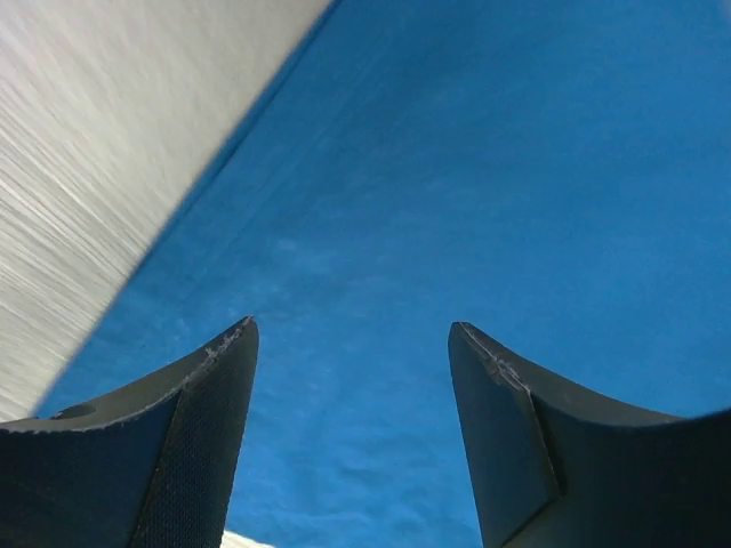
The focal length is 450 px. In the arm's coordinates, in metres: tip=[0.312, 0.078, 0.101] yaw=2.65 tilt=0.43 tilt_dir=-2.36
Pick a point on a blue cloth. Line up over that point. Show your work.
Blue cloth: at (504, 166)
Spot straight below the gripper: (335, 239)
Offset right in the picture: about 0.082 m
Offset up in the picture: about 0.036 m
Picture right, in the arm's axes = (cos(yaw), sin(yaw)) = (cos(2.65), sin(2.65)) = (-0.882, 0.472)
Picture up, in the arm's axes = (-sin(yaw), cos(yaw)) = (-0.472, -0.882)
Move = offset right * picture right + offset up * picture up = 0.082 * (-0.882, 0.472) + 0.036 * (-0.472, -0.882) = (-0.089, 0.007) m
Target = tip + move = (0.312, 0.078) + (-0.089, 0.007) = (0.223, 0.085) m
Length of the move = sqrt((-0.089)^2 + 0.007^2) = 0.089 m
Lined up to begin with (within 0.02 m)? 0.089 >= 0.02, so no
